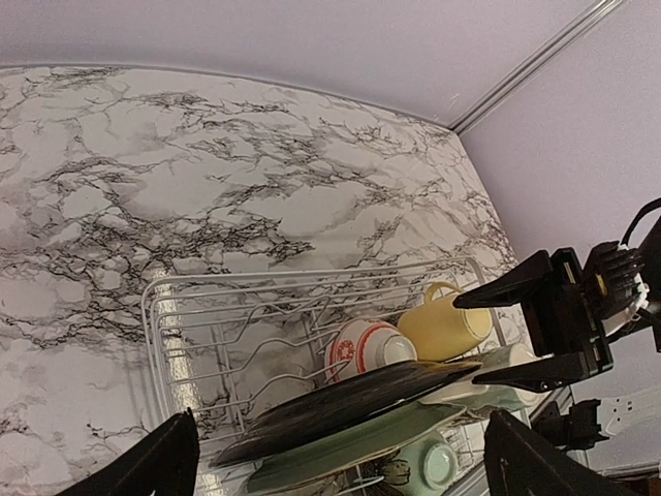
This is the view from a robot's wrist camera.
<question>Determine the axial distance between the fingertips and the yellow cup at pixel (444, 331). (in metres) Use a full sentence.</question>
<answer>The forward distance from the fingertips along the gripper's pointing direction to the yellow cup at pixel (444, 331) is 0.244 m.</answer>
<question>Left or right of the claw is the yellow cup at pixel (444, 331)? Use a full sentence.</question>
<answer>Relative to the end effector, the yellow cup at pixel (444, 331) falls on the right.</answer>
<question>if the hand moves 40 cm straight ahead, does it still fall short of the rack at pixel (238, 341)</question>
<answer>no</answer>
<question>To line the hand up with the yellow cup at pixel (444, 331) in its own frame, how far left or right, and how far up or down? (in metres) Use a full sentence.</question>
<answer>The gripper should go 0.120 m to the right and 0.148 m down.</answer>
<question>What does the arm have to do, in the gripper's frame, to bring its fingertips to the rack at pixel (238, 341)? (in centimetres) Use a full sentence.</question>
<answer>Shift 10.6 cm to the left, 14.2 cm down and 21.8 cm forward.</answer>
